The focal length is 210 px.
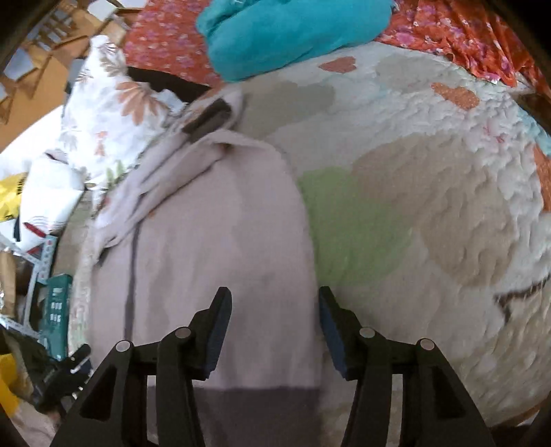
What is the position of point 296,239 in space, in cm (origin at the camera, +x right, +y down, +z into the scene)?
(1.6, 0.2, 13.6)

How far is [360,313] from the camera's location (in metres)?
0.102

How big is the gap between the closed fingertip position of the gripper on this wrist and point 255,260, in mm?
27

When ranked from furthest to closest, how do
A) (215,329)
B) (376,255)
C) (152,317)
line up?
1. (152,317)
2. (376,255)
3. (215,329)

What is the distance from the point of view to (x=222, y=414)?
0.342 ft

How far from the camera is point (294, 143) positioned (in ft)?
0.615

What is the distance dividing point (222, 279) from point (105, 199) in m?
0.608

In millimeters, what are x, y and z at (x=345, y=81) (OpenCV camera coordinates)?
(90, -190, 196)

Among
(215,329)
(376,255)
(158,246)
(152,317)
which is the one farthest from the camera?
(158,246)

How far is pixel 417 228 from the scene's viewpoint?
0.341ft

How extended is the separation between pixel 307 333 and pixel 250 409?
6.2cm

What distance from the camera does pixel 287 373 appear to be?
0.320ft

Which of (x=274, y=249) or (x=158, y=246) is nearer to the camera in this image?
(x=274, y=249)

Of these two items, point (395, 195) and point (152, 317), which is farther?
point (152, 317)

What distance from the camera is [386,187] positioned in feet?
0.411

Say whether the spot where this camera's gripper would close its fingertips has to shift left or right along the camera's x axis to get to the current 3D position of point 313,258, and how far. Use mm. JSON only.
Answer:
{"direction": "right", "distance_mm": 24}

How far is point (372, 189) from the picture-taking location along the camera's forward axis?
5.10 inches

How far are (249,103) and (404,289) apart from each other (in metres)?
0.301

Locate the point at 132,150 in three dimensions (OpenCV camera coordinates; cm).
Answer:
(-36.3, -22.6, 43.0)

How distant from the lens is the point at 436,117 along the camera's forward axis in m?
0.122

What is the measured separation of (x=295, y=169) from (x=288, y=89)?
0.158m

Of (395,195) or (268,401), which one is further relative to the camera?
(395,195)

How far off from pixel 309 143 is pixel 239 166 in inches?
2.76

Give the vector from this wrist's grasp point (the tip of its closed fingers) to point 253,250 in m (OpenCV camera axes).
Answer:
(-0.014, -0.027, 0.017)

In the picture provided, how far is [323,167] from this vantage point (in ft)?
0.519

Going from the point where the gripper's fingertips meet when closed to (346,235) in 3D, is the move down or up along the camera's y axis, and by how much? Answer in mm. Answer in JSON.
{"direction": "up", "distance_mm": 38}

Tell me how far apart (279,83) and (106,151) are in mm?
481
